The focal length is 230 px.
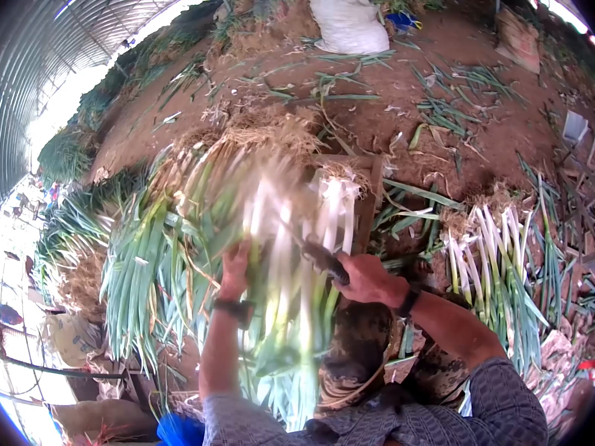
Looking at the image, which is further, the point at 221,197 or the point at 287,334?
the point at 221,197

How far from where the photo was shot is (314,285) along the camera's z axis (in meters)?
0.529

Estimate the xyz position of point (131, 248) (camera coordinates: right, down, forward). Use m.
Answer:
(-0.561, 0.091, 0.617)

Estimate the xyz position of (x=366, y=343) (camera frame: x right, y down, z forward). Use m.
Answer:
(0.139, 0.244, 0.401)

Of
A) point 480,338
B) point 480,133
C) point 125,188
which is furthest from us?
point 125,188

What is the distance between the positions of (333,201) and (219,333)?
0.371 m

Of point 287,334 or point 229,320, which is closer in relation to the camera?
point 229,320

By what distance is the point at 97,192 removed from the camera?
4.535ft

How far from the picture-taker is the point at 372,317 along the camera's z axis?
1.348 feet

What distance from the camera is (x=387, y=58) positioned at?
1.227 metres

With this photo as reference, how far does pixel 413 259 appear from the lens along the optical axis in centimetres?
80.4

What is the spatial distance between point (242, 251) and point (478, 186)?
1.027 metres

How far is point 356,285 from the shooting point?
1.329 feet

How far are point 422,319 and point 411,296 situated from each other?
48mm

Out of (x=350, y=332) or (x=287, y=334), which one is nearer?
(x=350, y=332)

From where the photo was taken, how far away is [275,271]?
54.2cm

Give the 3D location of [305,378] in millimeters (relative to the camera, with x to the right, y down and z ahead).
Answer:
(22, 410, 500)

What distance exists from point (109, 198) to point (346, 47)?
2.228 metres

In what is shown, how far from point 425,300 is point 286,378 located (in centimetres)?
46.9

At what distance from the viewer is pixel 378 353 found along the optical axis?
40.8 centimetres

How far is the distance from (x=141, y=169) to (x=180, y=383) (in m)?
1.726

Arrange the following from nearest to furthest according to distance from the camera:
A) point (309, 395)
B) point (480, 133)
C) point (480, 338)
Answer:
1. point (480, 338)
2. point (309, 395)
3. point (480, 133)

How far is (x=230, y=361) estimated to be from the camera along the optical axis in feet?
1.211
